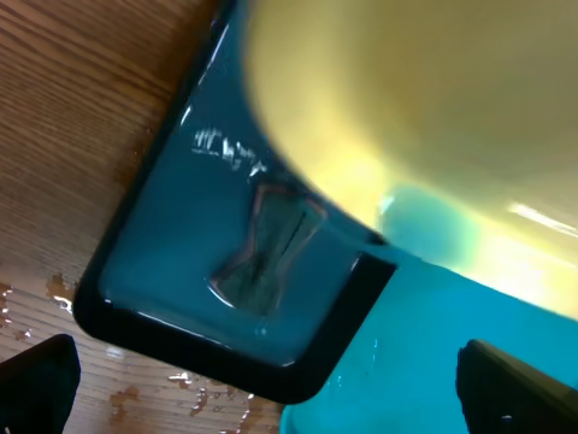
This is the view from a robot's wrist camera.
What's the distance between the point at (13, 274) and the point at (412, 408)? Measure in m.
~0.352 meters

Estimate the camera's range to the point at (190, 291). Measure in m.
~0.286 meters

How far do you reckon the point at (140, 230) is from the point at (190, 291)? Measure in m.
~0.058 meters

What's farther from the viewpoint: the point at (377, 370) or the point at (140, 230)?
the point at (377, 370)

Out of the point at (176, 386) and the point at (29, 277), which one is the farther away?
the point at (176, 386)

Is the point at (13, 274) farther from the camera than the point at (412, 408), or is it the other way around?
the point at (412, 408)

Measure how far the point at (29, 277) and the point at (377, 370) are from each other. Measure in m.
~0.288 meters

